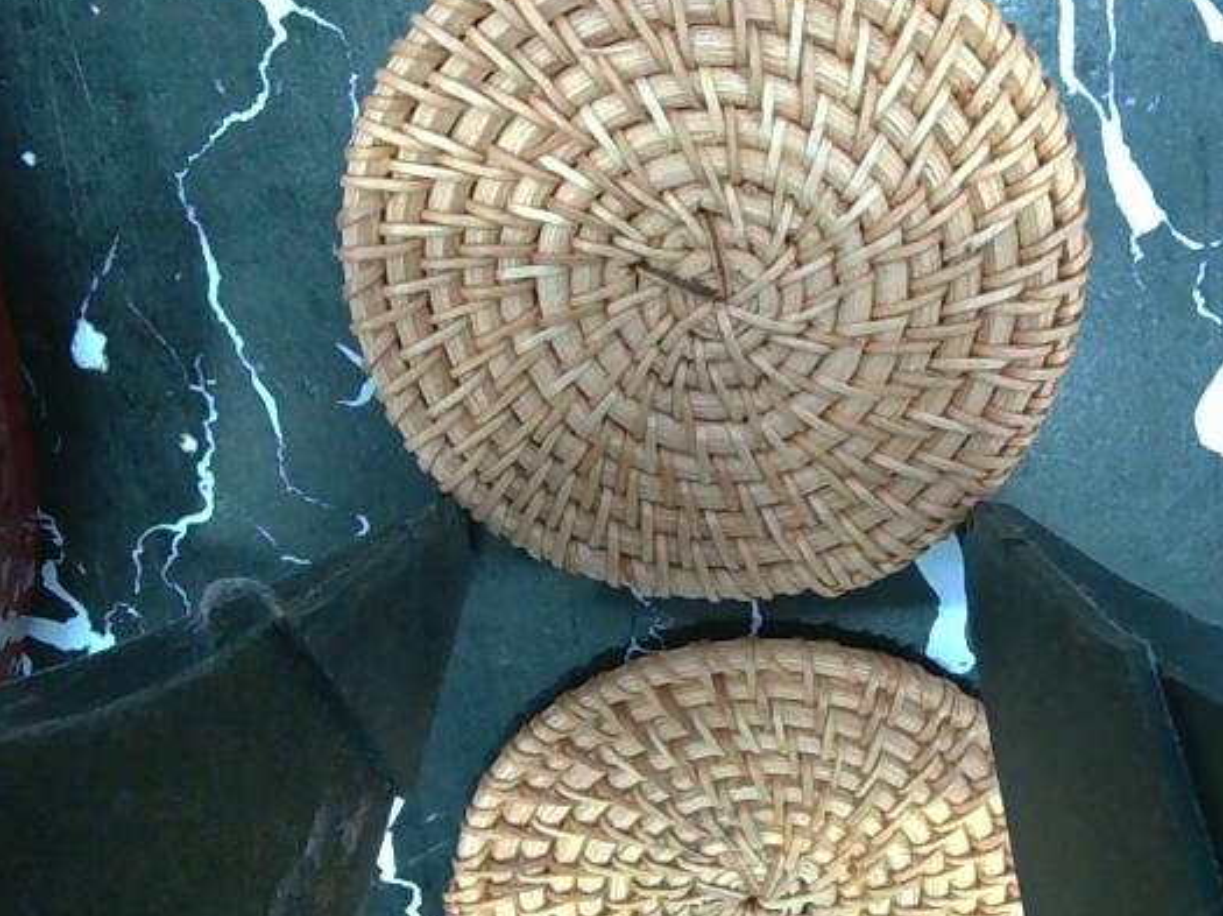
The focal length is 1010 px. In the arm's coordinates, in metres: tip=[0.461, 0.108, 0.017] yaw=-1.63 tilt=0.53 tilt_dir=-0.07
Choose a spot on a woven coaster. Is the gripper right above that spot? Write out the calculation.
Woven coaster: pixel (713, 236)
Going straight down, the gripper lands at: (708, 523)
Error right in the image: about 0.002 m
Error up in the image: about 0.045 m
Image right, in the arm's axes = (cos(yaw), sin(yaw)) = (cos(-1.63), sin(-1.63)) = (-0.059, -0.998)
Image up, in the arm's axes = (-sin(yaw), cos(yaw)) = (0.998, -0.059)
Move = error right * image right + error up * image up = 0.002 * (-0.059, -0.998) + 0.045 * (0.998, -0.059) = (0.045, -0.005) m
Goal = tip + move = (0.461, 0.108) + (0.045, -0.005) = (0.506, 0.103) m
Distance to move = sqrt(0.045^2 + (-0.005)^2) = 0.045 m
Lined up (within 0.02 m)? 0.045 >= 0.02, so no
